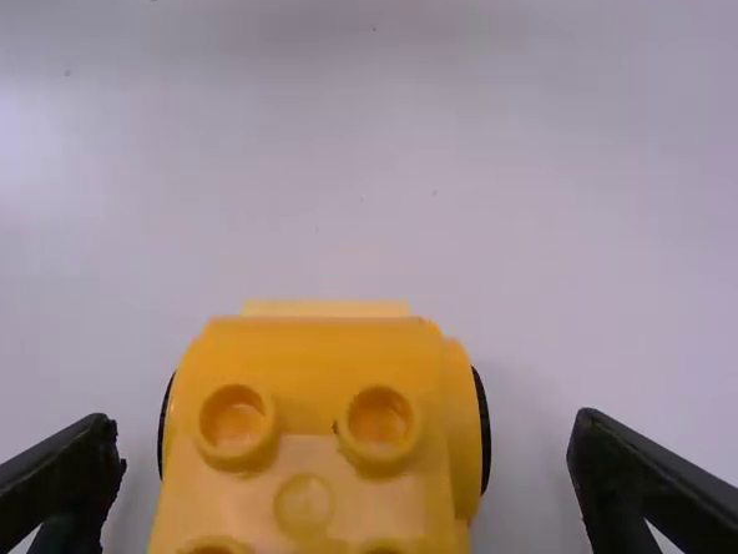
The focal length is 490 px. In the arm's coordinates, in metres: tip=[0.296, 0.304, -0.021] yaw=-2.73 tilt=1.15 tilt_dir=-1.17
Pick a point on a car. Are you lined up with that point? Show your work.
Car: pixel (316, 391)
Going straight down, the gripper lands at: (344, 439)
Gap right in the picture ≈ -0.004 m
Gap up in the picture ≈ -0.005 m (measured parallel to the ground, though from here the point appears above the landing spot)
Picture right, in the arm's axes = (cos(yaw), sin(yaw)) = (cos(-2.73), sin(-2.73)) = (-0.916, -0.400)
Picture up, in the arm's axes = (-sin(yaw), cos(yaw)) = (0.400, -0.916)
Move = gap right × picture right + gap up × picture up = -0.004 × (-0.916, -0.400) + (-0.005) × (0.400, -0.916) = (0.002, 0.006) m
New position = tip + move = (0.296, 0.304) + (0.002, 0.006) = (0.298, 0.310) m
Length of the move = √(0.002² + 0.006²) = 0.006 m
Lined up (within 0.02 m)? 0.006 < 0.02, so yes
